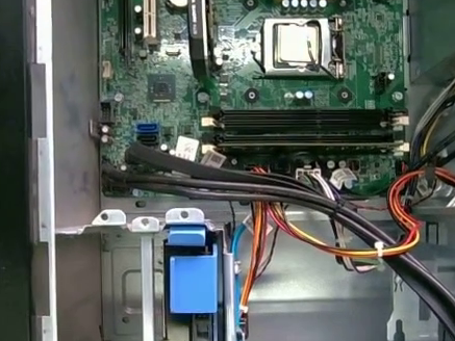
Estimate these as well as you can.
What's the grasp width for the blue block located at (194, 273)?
2.2 centimeters.
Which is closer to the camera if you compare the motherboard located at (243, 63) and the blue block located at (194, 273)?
The blue block.
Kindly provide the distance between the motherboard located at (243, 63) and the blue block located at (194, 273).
20.5 centimeters.
